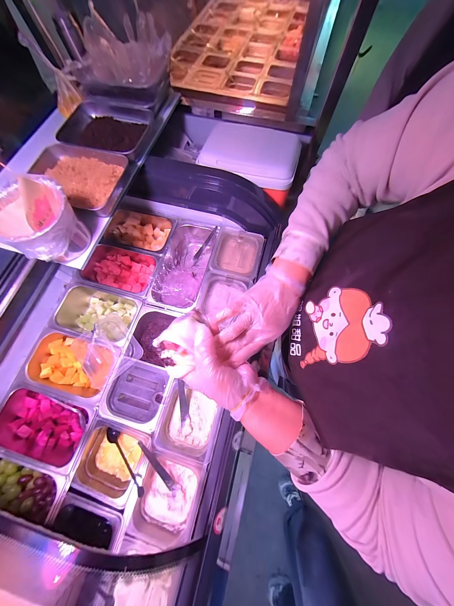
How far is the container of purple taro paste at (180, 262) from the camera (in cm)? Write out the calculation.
Edges: (196, 226), (170, 306)
Actual span ≈ 30.8 cm
Apparent span = √((196 − 170)² + (306 − 226)²) = 84 px
Focal length ≈ 190 px
Depth = focal length × actual span ÷ apparent span = 190 × 30.8 ÷ 84 = 69.7 cm
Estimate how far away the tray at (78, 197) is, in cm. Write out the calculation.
Edges: (35, 162), (125, 189)
Actual span ≈ 25.3 cm
Apparent span = √((125 − 35)² + (189 − 162)²) = 94 px
Depth = focal length × actual span ÷ apparent span = 190 × 25.3 ÷ 94 = 51.1 cm
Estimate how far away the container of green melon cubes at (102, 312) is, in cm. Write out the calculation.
Edges: (59, 306), (130, 329)
Actual span ≈ 25.2 cm
Apparent span = √((130 − 59)² + (329 − 306)²) = 75 px
Depth = focal length × actual span ÷ apparent span = 190 × 25.2 ÷ 75 = 63.8 cm
